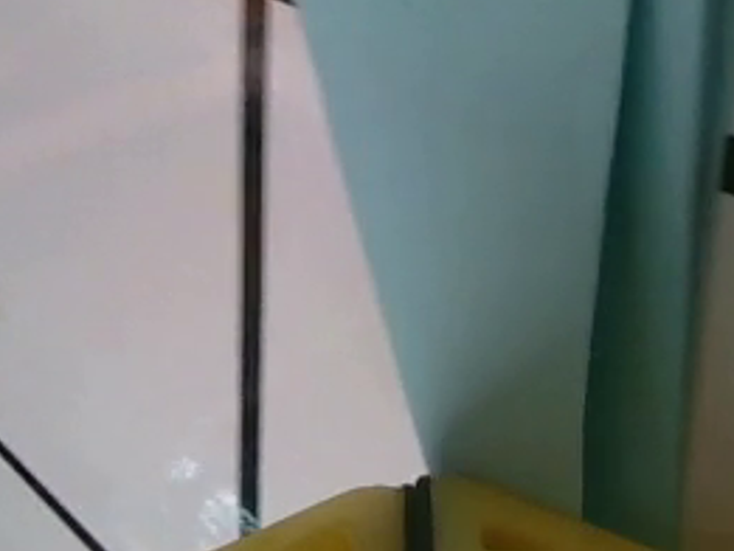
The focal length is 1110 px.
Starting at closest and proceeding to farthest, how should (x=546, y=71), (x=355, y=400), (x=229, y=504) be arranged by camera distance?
(x=546, y=71)
(x=355, y=400)
(x=229, y=504)

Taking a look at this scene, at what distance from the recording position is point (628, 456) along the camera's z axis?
3.41 inches

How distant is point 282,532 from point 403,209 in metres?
0.027

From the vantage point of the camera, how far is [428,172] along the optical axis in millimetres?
89

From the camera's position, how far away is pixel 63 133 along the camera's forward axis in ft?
0.448

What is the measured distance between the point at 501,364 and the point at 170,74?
0.049 meters

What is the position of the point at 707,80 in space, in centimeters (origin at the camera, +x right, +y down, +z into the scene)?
(2.2, -1.2, 7.0)

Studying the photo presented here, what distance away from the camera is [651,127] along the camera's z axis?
7.3 centimetres

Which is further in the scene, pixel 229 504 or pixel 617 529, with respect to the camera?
pixel 229 504

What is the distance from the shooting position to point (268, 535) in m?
0.083

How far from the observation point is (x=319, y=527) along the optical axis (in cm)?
8.4

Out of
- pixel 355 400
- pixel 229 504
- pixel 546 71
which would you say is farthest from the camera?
pixel 229 504

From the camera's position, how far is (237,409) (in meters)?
0.129

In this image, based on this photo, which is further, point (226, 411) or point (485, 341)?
point (226, 411)

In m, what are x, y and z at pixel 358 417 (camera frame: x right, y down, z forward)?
(-0.001, 0.014, 0.112)

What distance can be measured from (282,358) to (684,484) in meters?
0.047

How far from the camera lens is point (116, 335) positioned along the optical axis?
5.69 inches

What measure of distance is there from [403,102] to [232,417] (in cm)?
5.5

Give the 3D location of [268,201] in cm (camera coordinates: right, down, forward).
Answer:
(-1.0, -0.7, 11.0)

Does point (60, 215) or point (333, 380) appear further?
point (60, 215)

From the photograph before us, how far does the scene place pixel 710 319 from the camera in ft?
0.253
